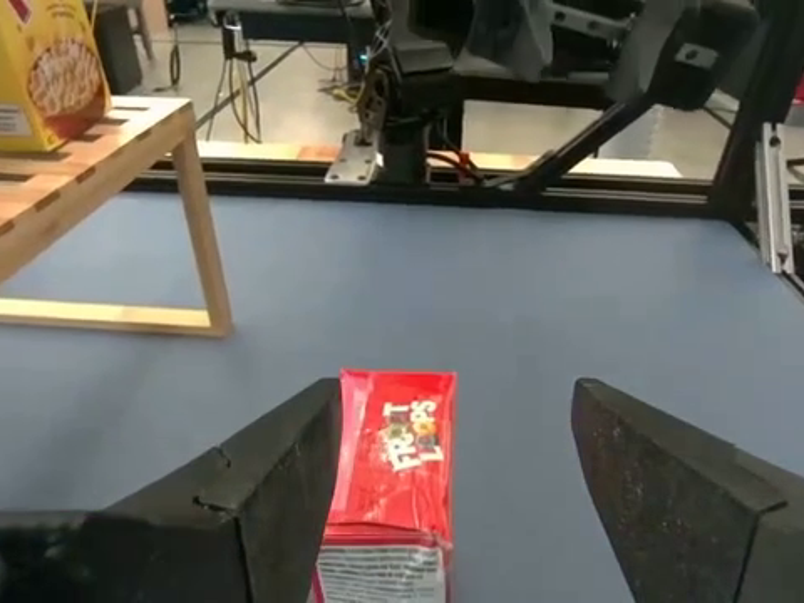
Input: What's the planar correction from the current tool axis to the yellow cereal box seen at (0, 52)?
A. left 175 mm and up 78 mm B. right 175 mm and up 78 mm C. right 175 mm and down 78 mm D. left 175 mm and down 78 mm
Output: A
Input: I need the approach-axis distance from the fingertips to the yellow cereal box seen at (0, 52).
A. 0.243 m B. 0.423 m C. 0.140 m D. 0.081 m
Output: C
